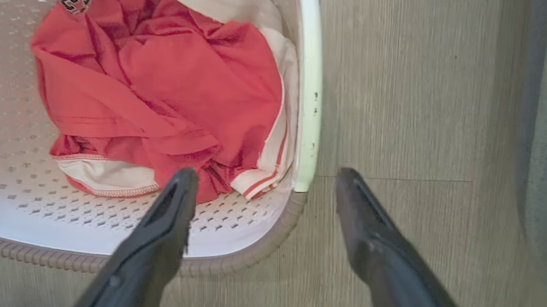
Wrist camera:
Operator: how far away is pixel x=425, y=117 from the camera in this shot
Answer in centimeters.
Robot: It's roughly 33.9 cm from the lens.
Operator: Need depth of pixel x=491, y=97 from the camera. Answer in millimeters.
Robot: That's 326 mm.
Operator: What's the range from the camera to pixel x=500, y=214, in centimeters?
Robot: Depth: 34.2 cm.
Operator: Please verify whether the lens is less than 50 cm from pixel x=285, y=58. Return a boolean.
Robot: True
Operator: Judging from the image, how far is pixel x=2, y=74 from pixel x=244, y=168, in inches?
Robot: ~9.3 in
